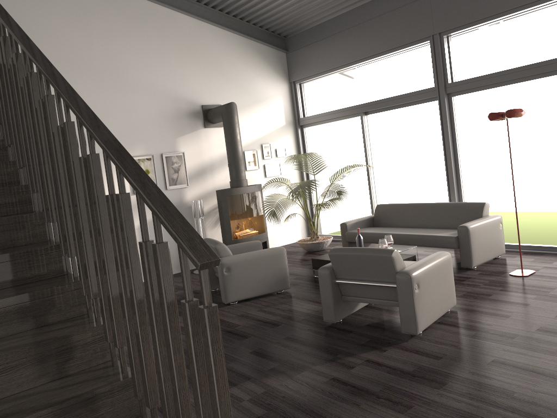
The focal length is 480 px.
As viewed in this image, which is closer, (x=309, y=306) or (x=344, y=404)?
(x=344, y=404)

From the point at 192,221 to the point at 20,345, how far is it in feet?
19.3

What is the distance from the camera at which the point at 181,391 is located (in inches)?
64.3

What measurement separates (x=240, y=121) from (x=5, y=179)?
562 cm

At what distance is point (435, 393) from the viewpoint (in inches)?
117

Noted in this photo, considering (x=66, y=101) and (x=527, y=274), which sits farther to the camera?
(x=527, y=274)

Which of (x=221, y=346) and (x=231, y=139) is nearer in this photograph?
(x=221, y=346)

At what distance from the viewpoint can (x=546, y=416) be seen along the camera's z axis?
2587 millimetres

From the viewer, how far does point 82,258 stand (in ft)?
7.72

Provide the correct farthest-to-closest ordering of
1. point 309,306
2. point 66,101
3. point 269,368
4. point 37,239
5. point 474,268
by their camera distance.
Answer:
point 474,268 > point 309,306 > point 269,368 > point 37,239 > point 66,101

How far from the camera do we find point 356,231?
705 centimetres

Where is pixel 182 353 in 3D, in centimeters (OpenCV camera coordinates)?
(-33, 56, 164)

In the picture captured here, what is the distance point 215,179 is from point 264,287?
121 inches

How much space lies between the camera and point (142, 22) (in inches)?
296

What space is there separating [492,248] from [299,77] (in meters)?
4.80

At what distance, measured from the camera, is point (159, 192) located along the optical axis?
5.33 ft

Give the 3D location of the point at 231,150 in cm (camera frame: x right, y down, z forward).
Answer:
(-76, -64, 775)

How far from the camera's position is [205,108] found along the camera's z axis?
814 centimetres

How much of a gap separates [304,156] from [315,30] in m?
2.31

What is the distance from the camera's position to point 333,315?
14.4 feet

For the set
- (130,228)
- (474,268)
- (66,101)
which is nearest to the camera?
(130,228)

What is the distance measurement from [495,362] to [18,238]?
10.3 ft

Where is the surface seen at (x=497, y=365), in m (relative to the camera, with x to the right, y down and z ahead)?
(1.47, 1.17, 3.23)
